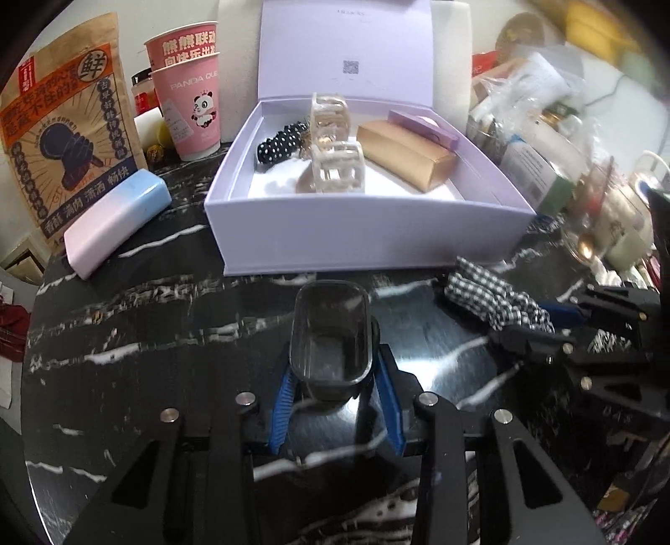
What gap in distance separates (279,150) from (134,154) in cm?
16.8

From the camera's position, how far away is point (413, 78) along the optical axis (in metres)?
0.243

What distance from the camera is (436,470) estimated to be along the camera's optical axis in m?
0.049

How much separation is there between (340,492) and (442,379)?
0.279 ft

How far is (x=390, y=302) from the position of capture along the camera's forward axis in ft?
0.532

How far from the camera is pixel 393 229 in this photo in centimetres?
14.8

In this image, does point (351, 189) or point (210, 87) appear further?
point (210, 87)

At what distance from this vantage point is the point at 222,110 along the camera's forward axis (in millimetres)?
259

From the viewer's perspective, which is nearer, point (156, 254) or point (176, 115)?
point (156, 254)

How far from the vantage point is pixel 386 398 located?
0.088 meters

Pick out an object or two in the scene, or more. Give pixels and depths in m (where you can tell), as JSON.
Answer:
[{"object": "smoky translucent plastic cup", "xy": [331, 336]}, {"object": "open lilac box", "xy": [360, 239], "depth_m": 0.153}, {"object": "black marble bench", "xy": [147, 319], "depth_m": 0.142}]

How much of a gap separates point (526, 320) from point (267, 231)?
0.559 ft

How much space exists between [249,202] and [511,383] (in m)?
0.193

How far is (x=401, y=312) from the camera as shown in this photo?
0.520 feet

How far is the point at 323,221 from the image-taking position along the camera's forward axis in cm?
13.9

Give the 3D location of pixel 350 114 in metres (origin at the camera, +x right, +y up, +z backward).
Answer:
(0.021, 0.215, -0.275)

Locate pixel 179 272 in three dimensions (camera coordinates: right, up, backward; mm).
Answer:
(-114, 8, -166)

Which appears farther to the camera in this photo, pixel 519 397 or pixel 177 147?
pixel 177 147
